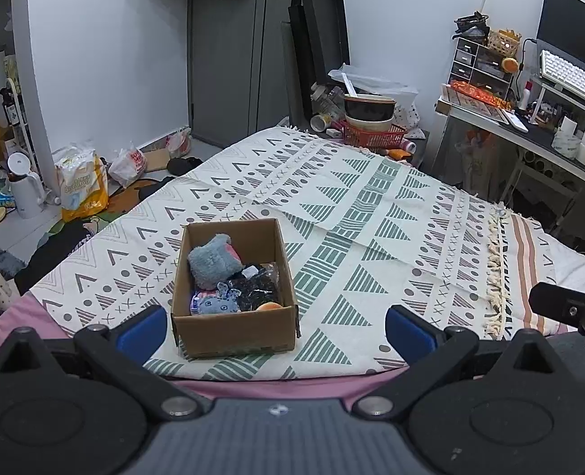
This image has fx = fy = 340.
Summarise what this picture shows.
An open brown box of rolled and folded cloth items sits on a patterned sheet in a cluttered room, with dark gripper parts in the foreground.
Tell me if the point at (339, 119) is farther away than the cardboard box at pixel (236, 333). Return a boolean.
True
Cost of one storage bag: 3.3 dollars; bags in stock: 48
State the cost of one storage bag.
3.3 dollars
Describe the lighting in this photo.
Bright and fairly even
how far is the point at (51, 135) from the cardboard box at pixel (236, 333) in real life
Around 136.0 centimetres.
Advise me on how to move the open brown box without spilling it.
Hold it by two opposite sides and keep it level as you lift.
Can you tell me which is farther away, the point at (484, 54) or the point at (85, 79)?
The point at (85, 79).
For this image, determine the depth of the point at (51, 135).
Around 115.0 centimetres.
